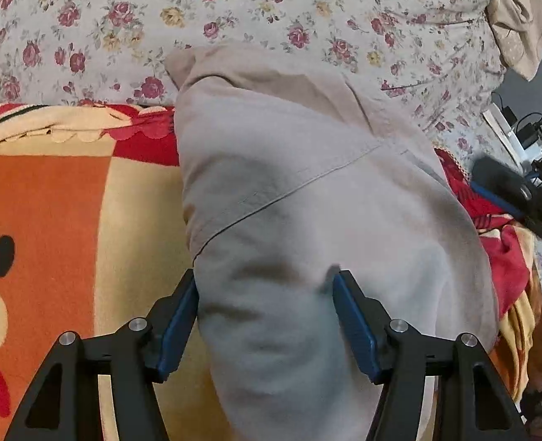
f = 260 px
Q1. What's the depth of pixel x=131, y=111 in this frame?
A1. 0.221 m

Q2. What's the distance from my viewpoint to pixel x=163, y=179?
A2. 0.198 m

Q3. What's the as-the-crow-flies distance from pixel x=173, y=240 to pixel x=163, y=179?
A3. 0.057 m

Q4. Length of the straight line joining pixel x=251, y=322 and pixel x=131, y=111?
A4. 0.240 m

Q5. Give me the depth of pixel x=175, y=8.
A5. 0.176 m

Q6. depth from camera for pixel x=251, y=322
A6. 0.098 m

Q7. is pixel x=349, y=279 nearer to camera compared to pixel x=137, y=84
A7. yes

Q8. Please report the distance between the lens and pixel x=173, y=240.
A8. 0.174 m

